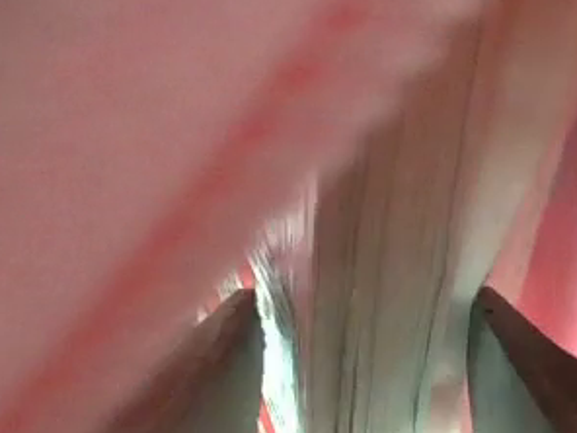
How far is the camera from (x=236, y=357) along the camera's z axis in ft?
0.397

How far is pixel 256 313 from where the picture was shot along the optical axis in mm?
140

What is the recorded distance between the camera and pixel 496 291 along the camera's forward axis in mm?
144

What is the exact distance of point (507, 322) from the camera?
11.6 cm

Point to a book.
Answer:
(400, 318)
